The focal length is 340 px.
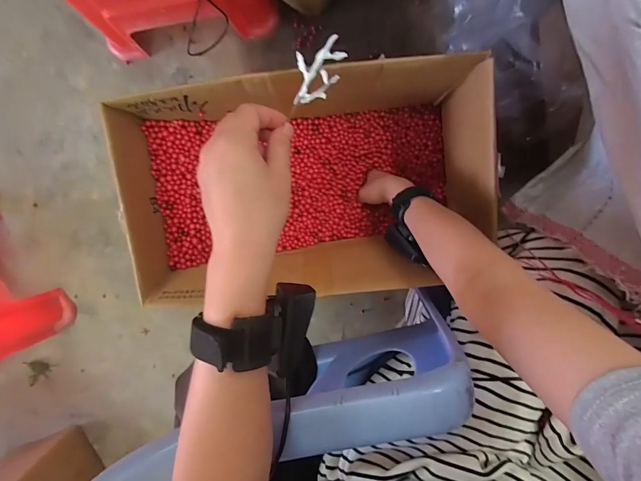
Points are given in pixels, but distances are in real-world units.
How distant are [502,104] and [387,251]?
0.504m

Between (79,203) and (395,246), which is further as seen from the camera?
(79,203)

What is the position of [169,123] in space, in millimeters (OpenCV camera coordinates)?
(-203, -157, 459)

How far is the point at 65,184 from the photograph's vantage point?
863mm

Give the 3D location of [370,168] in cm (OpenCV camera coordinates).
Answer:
(8.0, -11.5, 54.7)

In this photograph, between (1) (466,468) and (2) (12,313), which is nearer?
(1) (466,468)

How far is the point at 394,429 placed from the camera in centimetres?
26.5

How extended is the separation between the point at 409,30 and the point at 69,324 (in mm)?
1123

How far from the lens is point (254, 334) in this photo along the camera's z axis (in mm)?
225

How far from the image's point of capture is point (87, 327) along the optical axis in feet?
2.981

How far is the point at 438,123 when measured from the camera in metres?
0.511

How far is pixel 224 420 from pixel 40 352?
0.997 meters

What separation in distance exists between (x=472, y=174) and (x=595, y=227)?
138mm

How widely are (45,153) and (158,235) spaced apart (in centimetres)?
62.7

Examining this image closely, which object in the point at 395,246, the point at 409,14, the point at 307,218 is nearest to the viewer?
the point at 395,246

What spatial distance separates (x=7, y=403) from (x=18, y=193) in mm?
587

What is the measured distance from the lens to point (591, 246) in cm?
35.2

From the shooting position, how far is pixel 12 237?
87.0 cm

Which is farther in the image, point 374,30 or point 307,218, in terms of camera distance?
point 374,30

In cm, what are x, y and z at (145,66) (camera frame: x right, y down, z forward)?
(-40.7, -40.4, 79.3)

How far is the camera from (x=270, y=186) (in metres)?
0.228

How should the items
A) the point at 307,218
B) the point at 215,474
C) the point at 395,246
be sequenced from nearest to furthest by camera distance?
the point at 215,474 → the point at 395,246 → the point at 307,218

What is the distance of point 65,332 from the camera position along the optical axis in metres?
0.920
